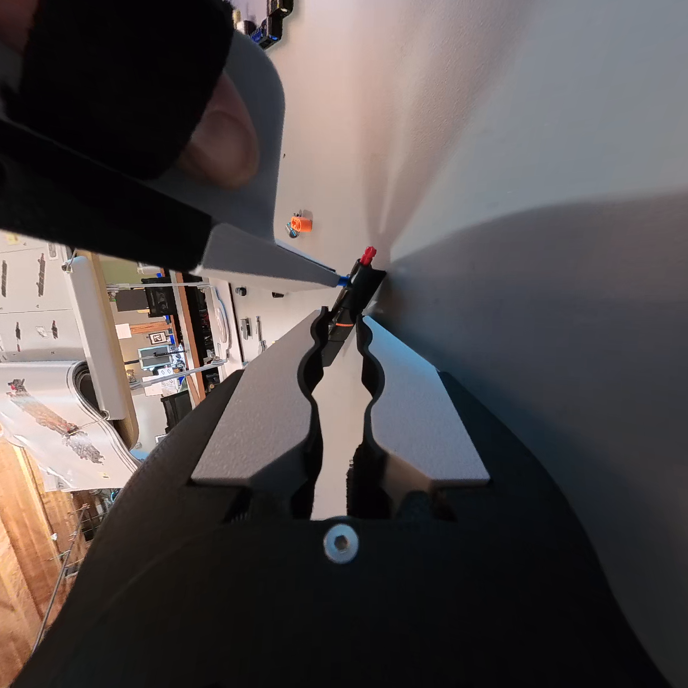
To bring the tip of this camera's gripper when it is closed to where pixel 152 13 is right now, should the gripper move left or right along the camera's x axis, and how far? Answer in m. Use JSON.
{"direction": "left", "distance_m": 0.031}

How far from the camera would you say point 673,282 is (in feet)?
0.194

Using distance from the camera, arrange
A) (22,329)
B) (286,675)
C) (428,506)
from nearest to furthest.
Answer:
(286,675)
(428,506)
(22,329)

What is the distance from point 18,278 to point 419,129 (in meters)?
0.526

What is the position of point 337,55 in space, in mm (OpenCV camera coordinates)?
(-3, -134, 134)

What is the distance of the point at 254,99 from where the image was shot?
7.4 cm

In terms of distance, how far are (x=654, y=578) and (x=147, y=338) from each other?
4.411 metres

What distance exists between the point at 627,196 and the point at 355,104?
0.116m

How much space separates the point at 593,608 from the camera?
0.148 ft

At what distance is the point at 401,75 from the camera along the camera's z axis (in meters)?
0.106

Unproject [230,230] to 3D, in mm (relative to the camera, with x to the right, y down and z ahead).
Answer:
(-29, -30, 75)

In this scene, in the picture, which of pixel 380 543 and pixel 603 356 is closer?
pixel 380 543

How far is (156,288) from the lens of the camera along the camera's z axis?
3092mm

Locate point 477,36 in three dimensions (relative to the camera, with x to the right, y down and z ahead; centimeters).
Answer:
(3.8, -8.8, 8.2)

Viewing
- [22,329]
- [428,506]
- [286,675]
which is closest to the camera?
[286,675]

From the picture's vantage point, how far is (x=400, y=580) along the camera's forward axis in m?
0.045

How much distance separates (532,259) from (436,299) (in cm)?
3.5

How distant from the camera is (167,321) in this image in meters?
3.696

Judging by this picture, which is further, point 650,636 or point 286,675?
point 650,636

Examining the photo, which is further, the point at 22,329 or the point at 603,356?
the point at 22,329

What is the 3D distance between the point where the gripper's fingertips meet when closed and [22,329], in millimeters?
499

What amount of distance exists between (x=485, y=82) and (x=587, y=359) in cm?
8.2

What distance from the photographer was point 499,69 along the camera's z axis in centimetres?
7.9

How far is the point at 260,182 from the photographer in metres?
0.084

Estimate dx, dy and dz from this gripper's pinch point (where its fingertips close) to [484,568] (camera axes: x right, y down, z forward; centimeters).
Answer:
(2.2, 5.1, -10.6)

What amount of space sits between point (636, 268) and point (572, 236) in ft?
0.050

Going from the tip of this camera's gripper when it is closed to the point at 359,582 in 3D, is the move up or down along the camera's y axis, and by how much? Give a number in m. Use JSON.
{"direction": "down", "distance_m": 0.053}
